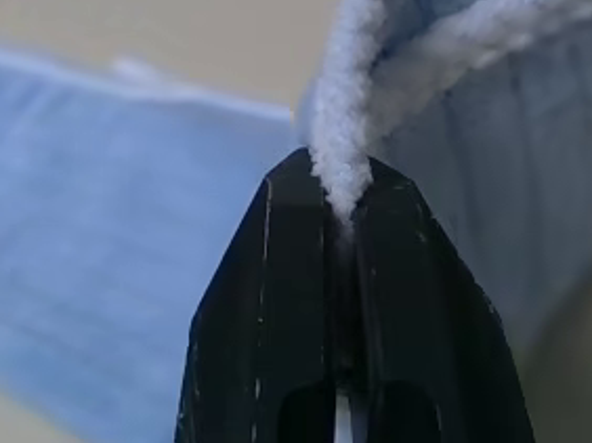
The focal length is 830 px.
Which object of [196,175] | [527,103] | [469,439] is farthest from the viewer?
[196,175]

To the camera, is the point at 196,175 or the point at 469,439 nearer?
the point at 469,439

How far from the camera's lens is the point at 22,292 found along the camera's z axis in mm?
255

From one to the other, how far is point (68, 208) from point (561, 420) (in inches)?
6.33

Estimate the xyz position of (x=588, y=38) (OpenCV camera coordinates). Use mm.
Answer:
(51, -32, 145)

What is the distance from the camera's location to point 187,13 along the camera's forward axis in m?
0.324

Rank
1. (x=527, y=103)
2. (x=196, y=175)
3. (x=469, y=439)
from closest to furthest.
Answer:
(x=469, y=439), (x=527, y=103), (x=196, y=175)

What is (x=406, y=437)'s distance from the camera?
0.277ft

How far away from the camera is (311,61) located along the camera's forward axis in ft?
0.928

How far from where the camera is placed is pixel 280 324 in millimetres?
89

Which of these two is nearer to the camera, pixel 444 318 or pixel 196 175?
pixel 444 318

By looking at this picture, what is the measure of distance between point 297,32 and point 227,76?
0.099 ft

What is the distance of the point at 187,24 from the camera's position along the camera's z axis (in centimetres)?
32.0

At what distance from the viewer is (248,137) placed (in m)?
0.264

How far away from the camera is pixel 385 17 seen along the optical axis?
0.125m

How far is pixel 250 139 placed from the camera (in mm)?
263

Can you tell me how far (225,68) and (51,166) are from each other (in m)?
0.071

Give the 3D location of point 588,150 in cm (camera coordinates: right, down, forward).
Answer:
(5.7, -1.4, 16.5)

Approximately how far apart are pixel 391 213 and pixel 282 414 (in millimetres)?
34

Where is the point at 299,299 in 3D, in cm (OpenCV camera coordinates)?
(0.0, 0.8, 9.3)

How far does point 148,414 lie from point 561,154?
12.2 centimetres

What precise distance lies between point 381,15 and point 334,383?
2.39 inches
